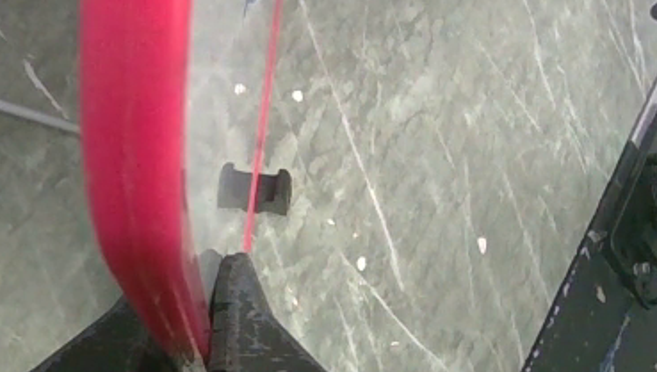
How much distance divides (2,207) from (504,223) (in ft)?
1.046

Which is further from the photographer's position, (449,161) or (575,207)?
(575,207)

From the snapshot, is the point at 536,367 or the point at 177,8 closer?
the point at 177,8

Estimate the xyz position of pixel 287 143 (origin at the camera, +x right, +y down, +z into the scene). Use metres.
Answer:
(-0.021, -0.021, 0.379)

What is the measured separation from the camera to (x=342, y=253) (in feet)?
1.286

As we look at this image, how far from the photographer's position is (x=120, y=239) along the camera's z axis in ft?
0.221

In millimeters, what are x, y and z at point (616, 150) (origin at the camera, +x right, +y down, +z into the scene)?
(216, -27, 612)

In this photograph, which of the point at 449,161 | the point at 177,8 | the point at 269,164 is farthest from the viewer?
the point at 449,161

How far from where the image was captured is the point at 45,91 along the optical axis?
29.0cm

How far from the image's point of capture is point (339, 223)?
395 millimetres

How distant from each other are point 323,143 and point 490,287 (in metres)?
0.147

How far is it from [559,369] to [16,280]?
350mm

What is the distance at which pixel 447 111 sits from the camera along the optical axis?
1.560ft

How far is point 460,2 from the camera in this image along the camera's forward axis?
506mm

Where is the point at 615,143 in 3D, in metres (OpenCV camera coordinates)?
(0.215, -0.033, 0.613)

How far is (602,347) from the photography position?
0.535 m

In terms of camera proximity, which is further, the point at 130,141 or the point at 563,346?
the point at 563,346

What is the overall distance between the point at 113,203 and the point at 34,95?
0.245 m

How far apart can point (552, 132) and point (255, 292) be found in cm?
46.7

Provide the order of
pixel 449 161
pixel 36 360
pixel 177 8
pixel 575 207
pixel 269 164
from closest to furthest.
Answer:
pixel 177 8, pixel 36 360, pixel 269 164, pixel 449 161, pixel 575 207

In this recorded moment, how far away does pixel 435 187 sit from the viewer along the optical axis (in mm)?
453

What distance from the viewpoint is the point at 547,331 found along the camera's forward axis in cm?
49.9

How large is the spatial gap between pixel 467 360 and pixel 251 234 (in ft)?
0.535
